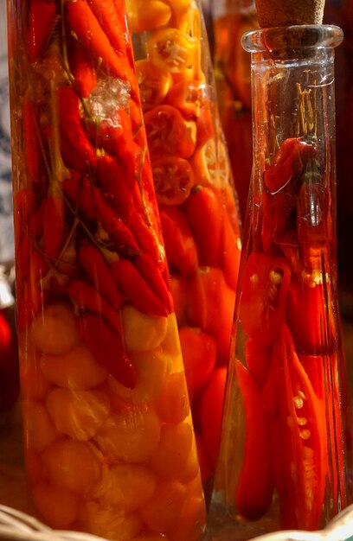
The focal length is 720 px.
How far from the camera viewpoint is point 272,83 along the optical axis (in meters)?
0.36

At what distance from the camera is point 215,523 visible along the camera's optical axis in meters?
0.41

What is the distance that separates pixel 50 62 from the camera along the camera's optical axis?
340 millimetres

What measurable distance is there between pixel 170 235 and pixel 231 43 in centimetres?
25

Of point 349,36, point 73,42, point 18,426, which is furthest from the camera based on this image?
point 349,36

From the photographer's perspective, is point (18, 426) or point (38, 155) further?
point (18, 426)

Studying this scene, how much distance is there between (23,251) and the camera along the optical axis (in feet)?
1.20

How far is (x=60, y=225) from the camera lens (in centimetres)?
35

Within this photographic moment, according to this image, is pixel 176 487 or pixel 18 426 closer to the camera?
pixel 176 487

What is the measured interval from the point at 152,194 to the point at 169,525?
0.58ft

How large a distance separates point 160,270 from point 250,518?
0.15 metres

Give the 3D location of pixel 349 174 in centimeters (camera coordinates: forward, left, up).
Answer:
(74, -18, 10)

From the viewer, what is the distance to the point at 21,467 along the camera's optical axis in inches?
20.2

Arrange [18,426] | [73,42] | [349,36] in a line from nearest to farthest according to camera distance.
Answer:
1. [73,42]
2. [18,426]
3. [349,36]

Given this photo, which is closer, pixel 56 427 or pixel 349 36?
pixel 56 427

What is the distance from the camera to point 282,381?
374mm

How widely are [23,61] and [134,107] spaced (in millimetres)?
58

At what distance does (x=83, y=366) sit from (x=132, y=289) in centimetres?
5

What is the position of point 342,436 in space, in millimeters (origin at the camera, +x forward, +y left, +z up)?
(394, -91, -91)

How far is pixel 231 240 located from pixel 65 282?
13cm

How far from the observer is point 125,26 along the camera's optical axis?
1.18ft

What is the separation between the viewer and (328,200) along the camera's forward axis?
1.22 ft

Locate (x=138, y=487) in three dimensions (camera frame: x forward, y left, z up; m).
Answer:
(0.37, 0.02, -0.11)
